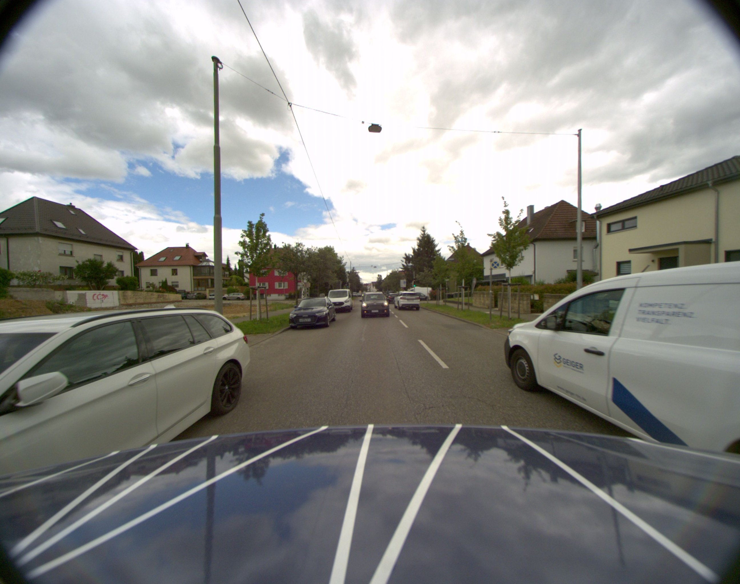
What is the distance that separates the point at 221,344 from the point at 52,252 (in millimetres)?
43425

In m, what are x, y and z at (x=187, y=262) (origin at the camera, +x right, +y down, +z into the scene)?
(-40.81, -7.13, 57.66)

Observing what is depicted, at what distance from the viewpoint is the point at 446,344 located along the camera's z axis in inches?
326

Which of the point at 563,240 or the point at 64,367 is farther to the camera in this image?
the point at 563,240

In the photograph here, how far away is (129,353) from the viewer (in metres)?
2.44

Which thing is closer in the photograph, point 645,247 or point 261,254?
point 261,254

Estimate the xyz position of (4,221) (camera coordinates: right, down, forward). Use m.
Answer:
(-41.58, -8.30, 29.47)

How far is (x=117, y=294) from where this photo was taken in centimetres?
3370

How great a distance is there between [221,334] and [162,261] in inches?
2770

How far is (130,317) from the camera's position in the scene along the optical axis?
64.1 feet

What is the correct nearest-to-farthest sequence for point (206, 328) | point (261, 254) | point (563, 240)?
point (206, 328) < point (261, 254) < point (563, 240)

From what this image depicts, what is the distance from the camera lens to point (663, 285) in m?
15.7

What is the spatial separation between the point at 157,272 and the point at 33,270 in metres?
31.2

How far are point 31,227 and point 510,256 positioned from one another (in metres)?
47.6

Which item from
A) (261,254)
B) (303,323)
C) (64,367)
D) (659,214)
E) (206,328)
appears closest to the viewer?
(64,367)

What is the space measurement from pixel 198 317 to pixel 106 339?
19434mm

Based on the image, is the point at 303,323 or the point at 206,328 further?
the point at 303,323

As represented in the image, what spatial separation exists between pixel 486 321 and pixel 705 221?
1314 centimetres

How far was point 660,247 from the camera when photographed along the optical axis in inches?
569

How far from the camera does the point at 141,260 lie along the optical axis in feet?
196

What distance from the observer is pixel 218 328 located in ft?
12.8

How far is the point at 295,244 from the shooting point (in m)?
18.5

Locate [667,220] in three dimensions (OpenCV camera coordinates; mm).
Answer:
(17448, -4394, 15328)
